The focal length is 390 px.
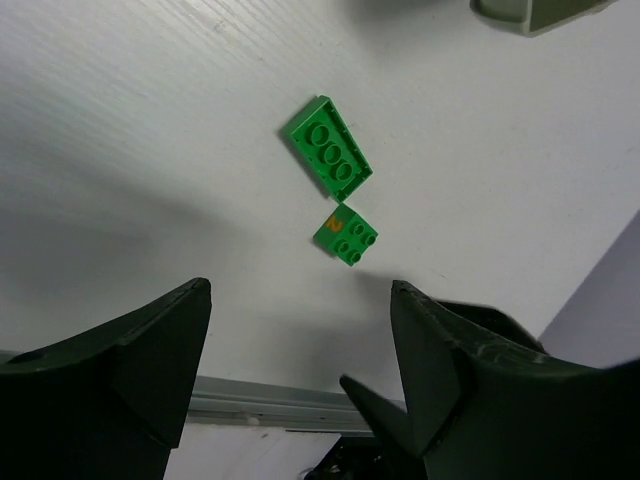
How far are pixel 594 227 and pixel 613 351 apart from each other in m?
0.219

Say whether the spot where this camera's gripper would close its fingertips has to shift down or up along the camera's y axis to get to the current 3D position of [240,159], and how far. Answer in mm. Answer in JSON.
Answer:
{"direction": "up", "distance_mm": 65}

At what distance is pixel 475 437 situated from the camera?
0.233 feet

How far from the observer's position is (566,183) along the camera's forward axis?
16.96 inches

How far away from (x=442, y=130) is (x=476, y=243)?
0.147 metres

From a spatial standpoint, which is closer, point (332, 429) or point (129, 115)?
point (129, 115)

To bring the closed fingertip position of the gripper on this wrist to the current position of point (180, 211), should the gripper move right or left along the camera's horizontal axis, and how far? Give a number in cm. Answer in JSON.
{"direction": "left", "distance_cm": 6.9}

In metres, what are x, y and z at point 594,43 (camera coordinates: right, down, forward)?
(0.246, -0.174, 0.338)

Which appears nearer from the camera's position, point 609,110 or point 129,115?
point 129,115

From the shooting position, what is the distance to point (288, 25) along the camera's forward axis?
20.2cm

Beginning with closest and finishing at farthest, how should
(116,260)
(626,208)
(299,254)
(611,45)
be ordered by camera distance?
(116,260), (299,254), (611,45), (626,208)

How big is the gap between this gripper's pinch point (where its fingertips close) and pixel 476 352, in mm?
81

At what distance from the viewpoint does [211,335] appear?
0.276m

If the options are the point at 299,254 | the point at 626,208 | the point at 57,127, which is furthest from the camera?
the point at 626,208

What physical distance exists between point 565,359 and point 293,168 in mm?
625

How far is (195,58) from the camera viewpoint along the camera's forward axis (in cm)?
18.8

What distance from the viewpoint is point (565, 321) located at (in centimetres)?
65.1

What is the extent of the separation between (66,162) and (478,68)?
27.2 cm

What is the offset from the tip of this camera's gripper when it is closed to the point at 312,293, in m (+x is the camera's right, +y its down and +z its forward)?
(0.005, 0.022, 0.158)

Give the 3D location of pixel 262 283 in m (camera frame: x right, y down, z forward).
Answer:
(-0.035, 0.028, 0.276)

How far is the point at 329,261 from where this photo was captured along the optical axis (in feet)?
0.983

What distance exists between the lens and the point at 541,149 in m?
0.374

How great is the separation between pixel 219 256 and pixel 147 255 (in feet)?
0.142

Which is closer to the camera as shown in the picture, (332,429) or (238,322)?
(238,322)

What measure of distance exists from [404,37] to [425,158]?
0.298 feet

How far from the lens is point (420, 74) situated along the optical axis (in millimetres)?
260

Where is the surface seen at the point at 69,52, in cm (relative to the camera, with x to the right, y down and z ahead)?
(-10.2, -8.0, 16.3)
